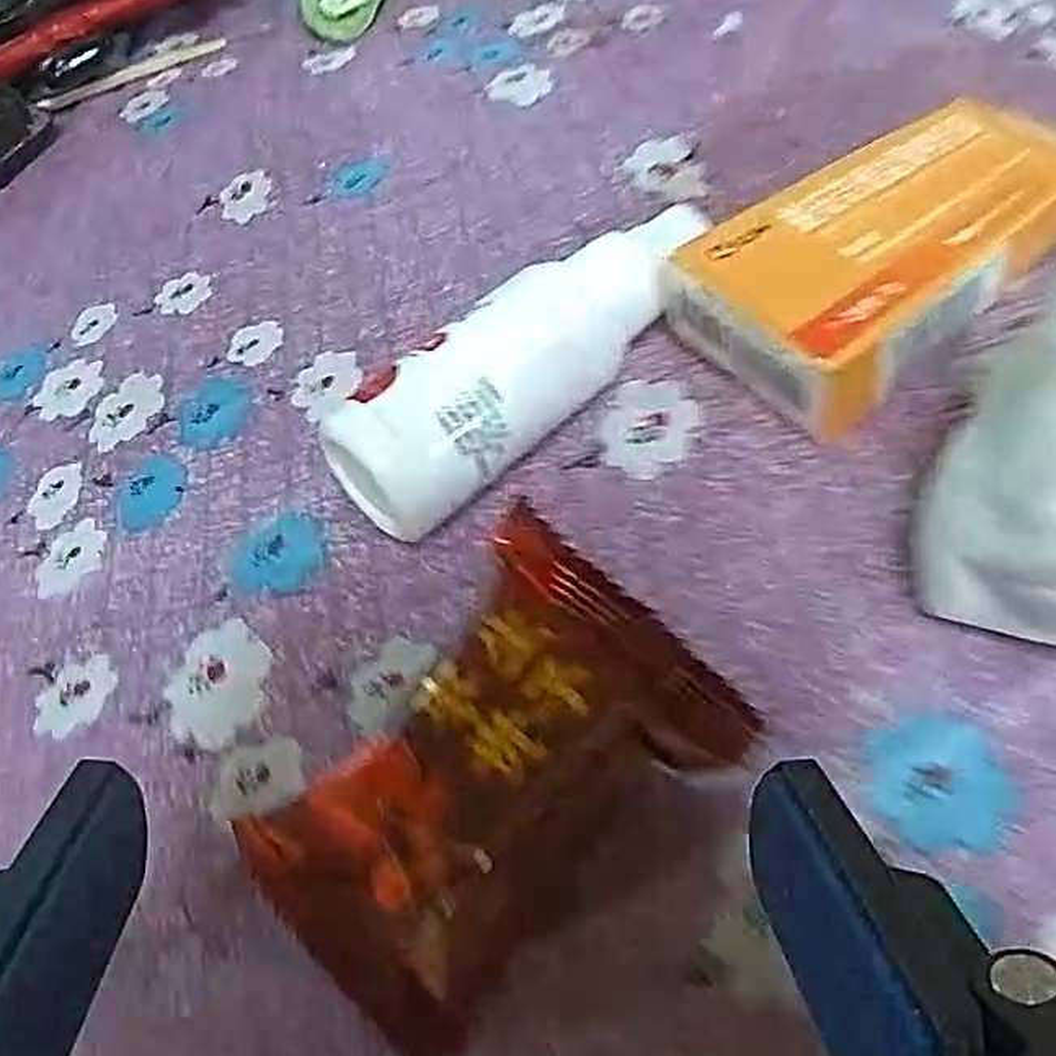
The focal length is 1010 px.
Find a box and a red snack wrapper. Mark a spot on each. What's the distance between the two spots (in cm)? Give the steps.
Box: at (859, 266), depth: about 18.1 cm
Red snack wrapper: at (441, 849), depth: about 13.1 cm
Difference in the image plane: about 12.4 cm
Depth difference = 18.1 - 13.1 = 5.0 cm
Total distance = sqrt(difference in the image plane^2 + depth difference^2) = sqrt(12.4^2 + 5.0^2) = 13.4 cm
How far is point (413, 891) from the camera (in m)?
0.131
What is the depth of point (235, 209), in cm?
30.1
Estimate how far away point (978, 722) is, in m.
0.144
